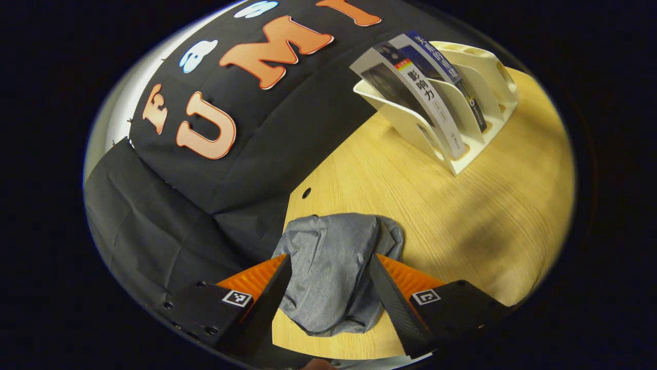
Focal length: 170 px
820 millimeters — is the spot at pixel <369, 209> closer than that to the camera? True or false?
True
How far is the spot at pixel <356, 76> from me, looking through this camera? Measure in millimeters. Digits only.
510
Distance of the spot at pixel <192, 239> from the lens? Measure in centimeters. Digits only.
62.3
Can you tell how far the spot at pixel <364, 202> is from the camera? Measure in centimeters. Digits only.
39.0
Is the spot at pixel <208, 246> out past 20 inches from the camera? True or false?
True
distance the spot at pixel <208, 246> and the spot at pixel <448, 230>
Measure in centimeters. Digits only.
101.5
